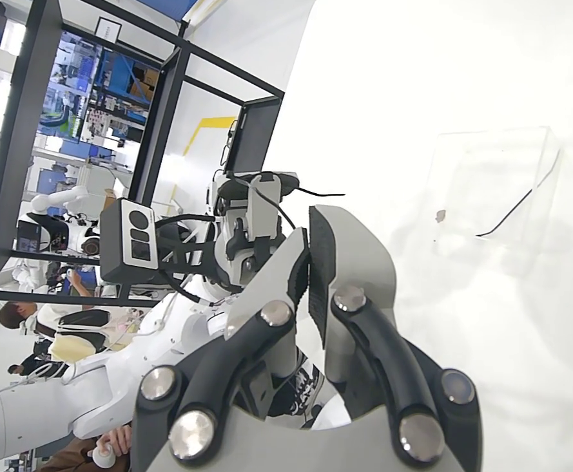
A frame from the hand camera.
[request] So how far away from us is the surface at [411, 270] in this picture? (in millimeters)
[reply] 327 mm
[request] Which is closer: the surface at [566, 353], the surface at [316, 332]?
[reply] The surface at [566, 353]
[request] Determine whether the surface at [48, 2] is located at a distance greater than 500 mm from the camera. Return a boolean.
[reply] True
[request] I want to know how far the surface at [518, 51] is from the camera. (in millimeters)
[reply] 258 mm
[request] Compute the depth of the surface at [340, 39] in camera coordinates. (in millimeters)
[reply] 519 mm
